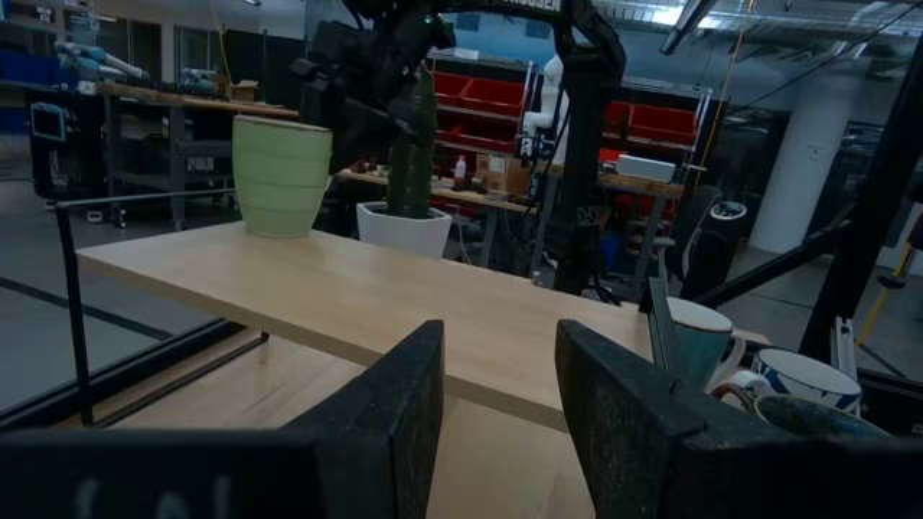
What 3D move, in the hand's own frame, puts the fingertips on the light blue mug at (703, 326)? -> right 23.6 cm, down 17.0 cm, forward 33.5 cm
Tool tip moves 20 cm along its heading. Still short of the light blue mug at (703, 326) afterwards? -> yes
